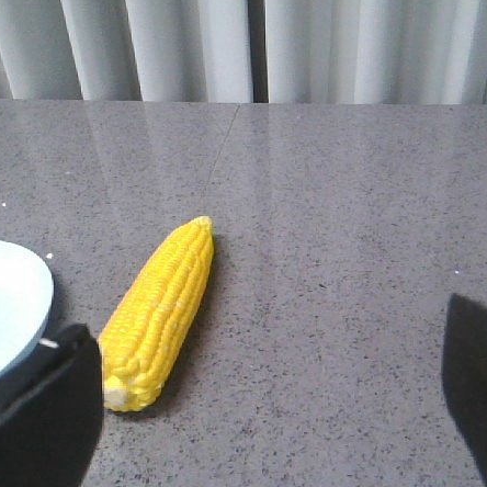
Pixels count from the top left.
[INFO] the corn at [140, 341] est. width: 4.6 cm
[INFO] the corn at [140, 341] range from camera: 31.6 cm
